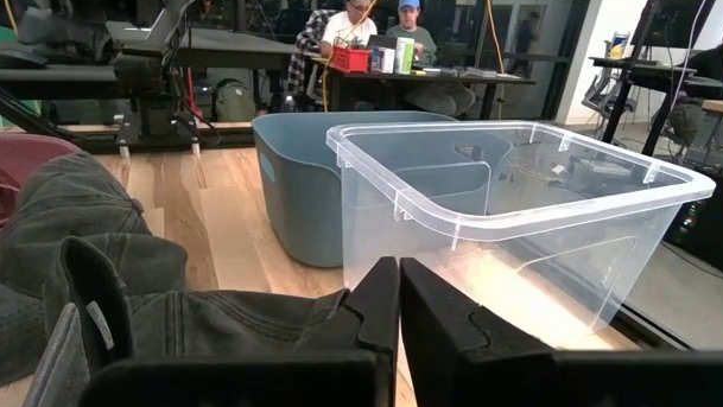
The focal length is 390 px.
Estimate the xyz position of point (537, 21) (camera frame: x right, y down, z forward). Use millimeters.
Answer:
(1939, -2002, 4188)

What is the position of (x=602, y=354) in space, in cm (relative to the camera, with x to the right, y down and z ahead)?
(2.3, 1.4, 3.5)

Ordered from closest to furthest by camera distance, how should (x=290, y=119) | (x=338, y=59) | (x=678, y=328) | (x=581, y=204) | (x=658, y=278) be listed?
1. (x=581, y=204)
2. (x=290, y=119)
3. (x=678, y=328)
4. (x=658, y=278)
5. (x=338, y=59)

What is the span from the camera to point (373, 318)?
0.07 m

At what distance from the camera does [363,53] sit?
8.101ft

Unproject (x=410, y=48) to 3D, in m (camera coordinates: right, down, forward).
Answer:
(0.328, -1.044, 2.578)

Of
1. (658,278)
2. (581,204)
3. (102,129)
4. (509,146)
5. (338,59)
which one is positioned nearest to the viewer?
(581,204)

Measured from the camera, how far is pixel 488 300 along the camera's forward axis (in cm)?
23.5

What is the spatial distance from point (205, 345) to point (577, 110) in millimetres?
5261

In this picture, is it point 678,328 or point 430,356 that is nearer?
point 430,356

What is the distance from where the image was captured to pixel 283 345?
0.27 meters

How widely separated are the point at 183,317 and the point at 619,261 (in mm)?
328

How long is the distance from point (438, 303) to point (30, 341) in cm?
31.3

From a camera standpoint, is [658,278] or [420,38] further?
[420,38]

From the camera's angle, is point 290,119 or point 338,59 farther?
point 338,59

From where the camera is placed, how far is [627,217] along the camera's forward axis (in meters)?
0.25

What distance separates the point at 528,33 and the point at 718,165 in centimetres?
259.0

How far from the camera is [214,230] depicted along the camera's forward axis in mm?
441

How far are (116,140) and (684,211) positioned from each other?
293.8 cm

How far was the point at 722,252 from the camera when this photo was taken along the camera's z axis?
212.4 centimetres

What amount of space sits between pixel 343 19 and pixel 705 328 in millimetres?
2931

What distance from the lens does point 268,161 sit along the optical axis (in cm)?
36.7

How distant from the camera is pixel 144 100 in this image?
2.081 ft
